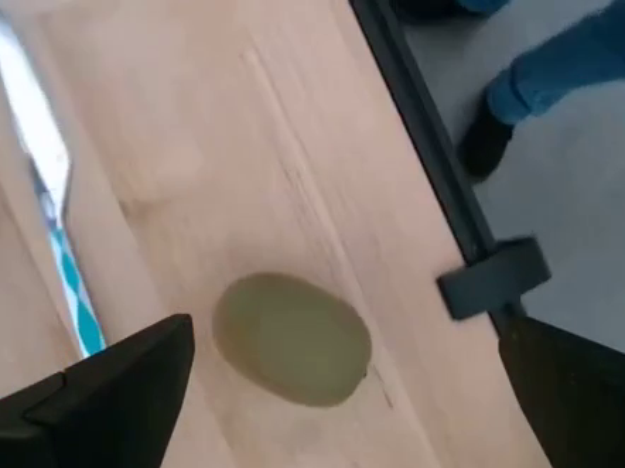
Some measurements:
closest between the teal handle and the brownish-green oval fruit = the brownish-green oval fruit
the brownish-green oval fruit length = 2.8 inches
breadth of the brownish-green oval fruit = 1.8 inches
